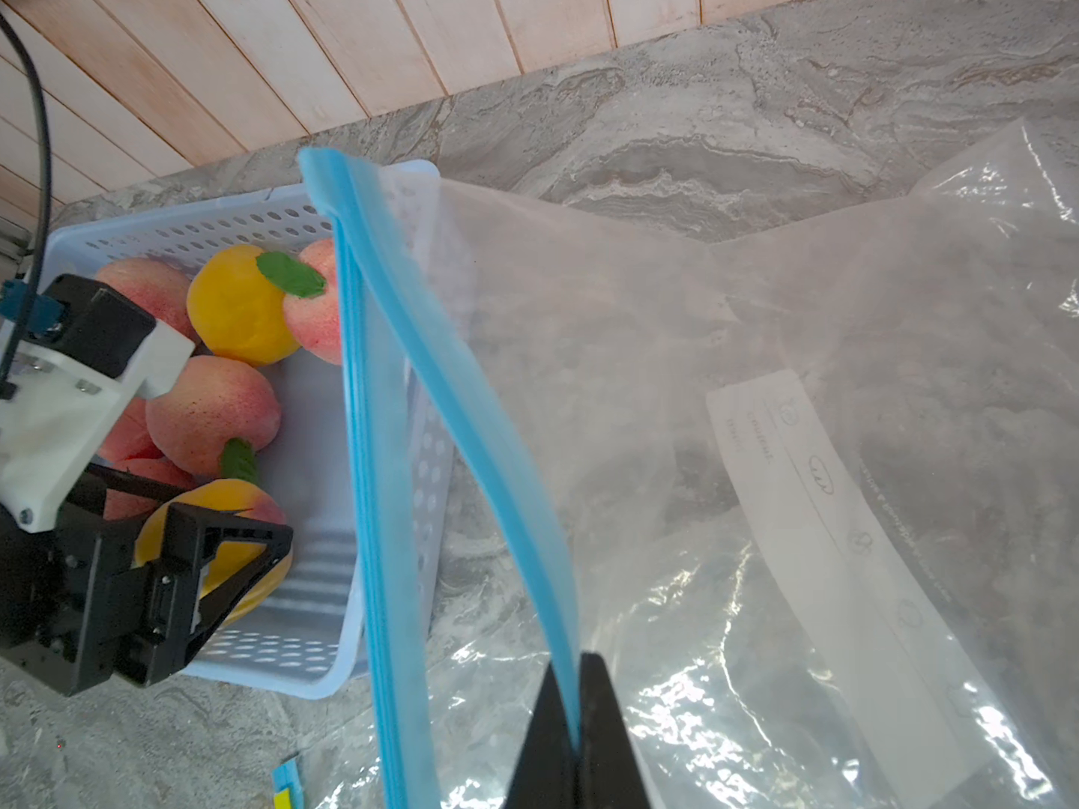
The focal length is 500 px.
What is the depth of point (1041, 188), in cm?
26.9
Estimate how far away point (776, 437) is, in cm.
26.7
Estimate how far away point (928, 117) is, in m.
0.301
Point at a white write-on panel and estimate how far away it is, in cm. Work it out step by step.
Position in the image: (824, 563)
Edge pixels: (794, 614), (900, 554)
Span in pixels = √((900 - 794)² + (614 - 554)²) = 122 px
Real span ≈ 5.6 cm
Distance = focal length · real span / span in pixels = 500 · 5.6 / 122 = 23.0 cm
